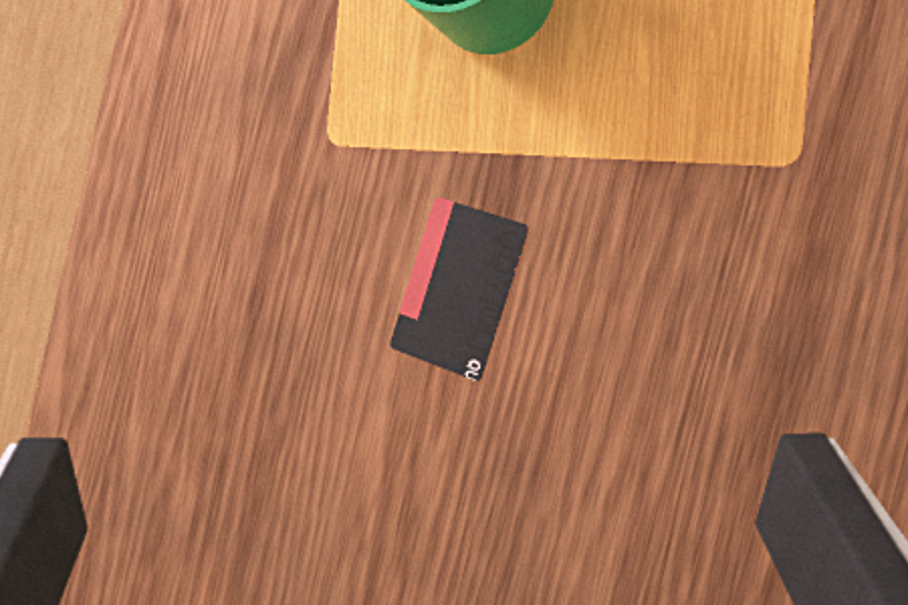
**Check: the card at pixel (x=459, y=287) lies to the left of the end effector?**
no

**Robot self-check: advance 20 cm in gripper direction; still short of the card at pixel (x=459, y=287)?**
yes

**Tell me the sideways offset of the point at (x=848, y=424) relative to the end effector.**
In the left-right direction, the point at (x=848, y=424) is displaced from the claw by 7.9 in to the right.

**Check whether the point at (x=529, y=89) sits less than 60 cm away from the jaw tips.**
yes

